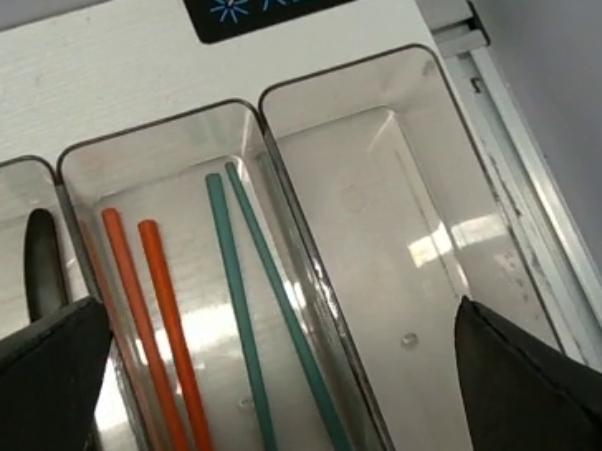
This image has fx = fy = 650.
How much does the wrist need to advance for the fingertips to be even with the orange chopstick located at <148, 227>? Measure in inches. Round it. 4 in
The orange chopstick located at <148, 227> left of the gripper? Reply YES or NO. YES
